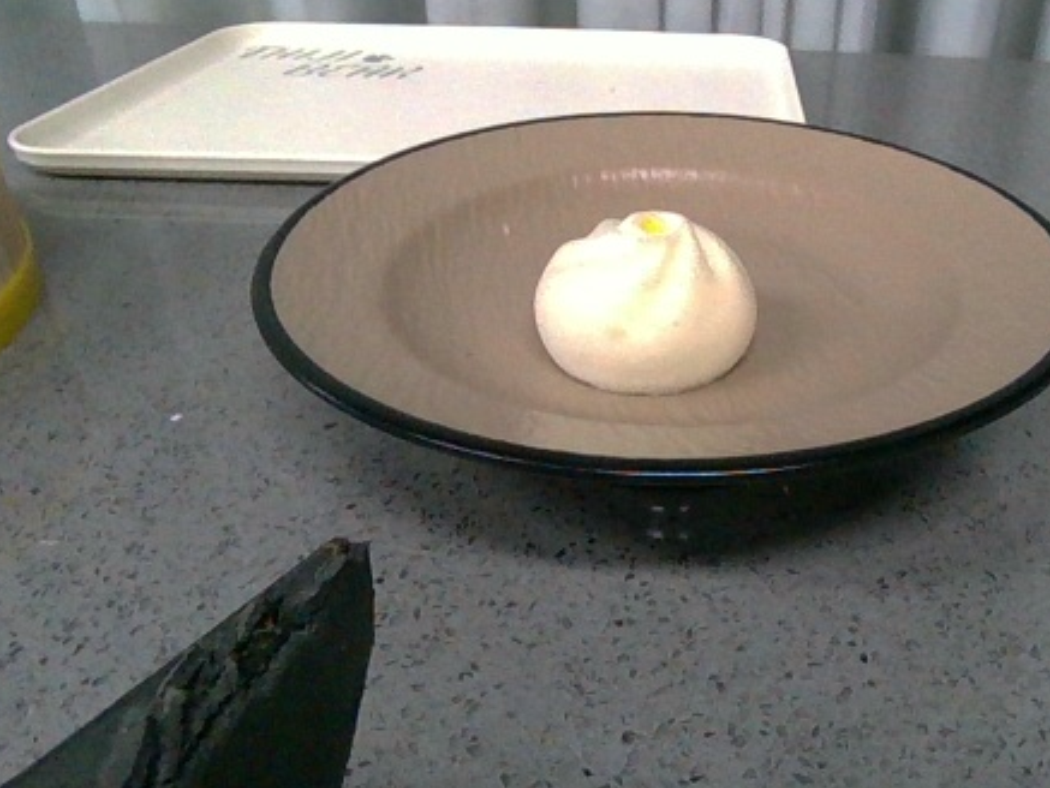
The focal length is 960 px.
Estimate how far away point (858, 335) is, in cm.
27.4
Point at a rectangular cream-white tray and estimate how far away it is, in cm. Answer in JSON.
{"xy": [258, 102], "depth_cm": 54.5}
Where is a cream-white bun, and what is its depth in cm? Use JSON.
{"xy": [647, 301], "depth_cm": 23.1}
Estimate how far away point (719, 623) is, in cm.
21.0
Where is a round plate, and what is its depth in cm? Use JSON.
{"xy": [926, 301], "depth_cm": 27.5}
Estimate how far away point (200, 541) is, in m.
0.229
